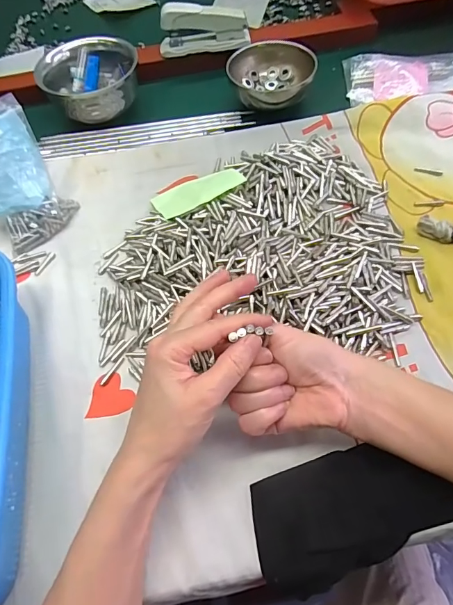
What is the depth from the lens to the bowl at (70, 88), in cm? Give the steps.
Edge pixels: (33, 78), (136, 78)
True span parallel to the image plane ≈ 13.3 cm
Apparent span = 136 - 33 = 103 px
Focal length ≈ 400 px
Distance from the camera = focal length × true span / apparent span = 400 × 13.3 / 103 = 51.7 cm
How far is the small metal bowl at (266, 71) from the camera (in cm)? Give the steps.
Edge pixels: (225, 69), (317, 69)
True span parallel to the image plane ≈ 11.6 cm
Apparent span = 317 - 225 = 92 px
Distance from the camera = focal length × true span / apparent span = 400 × 11.6 / 92 = 50.4 cm
